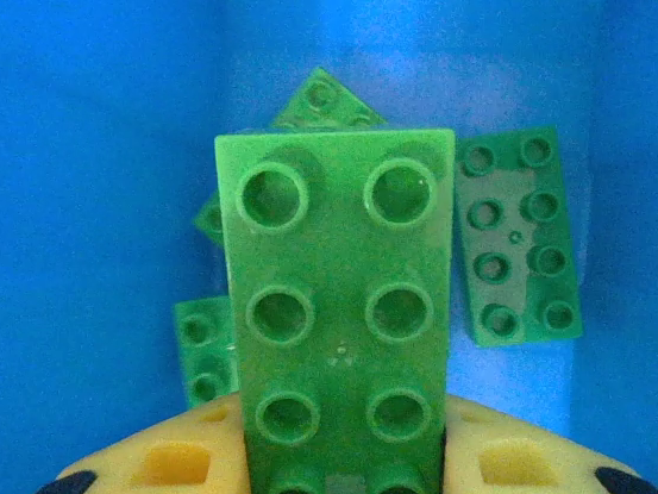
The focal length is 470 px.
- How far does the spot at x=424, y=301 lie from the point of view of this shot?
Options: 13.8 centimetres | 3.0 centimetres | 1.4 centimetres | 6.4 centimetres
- 6.4 centimetres
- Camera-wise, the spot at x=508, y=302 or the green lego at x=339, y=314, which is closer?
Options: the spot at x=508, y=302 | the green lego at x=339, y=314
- the green lego at x=339, y=314
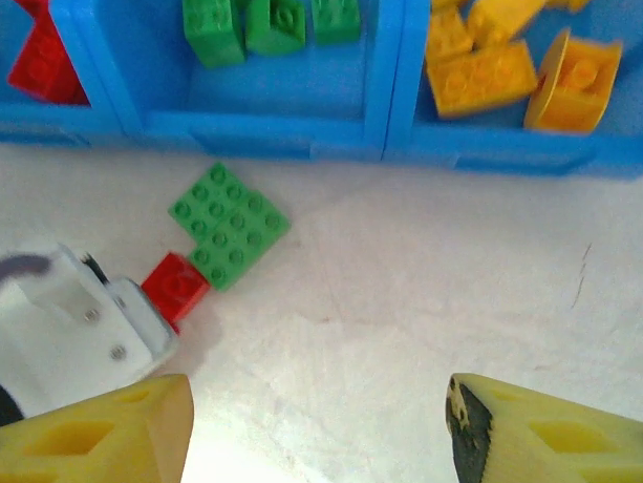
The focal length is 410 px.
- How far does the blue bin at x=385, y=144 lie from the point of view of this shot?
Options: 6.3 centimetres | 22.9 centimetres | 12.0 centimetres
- 22.9 centimetres
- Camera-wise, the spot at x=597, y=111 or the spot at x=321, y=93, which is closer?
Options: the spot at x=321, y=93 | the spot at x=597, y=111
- the spot at x=597, y=111
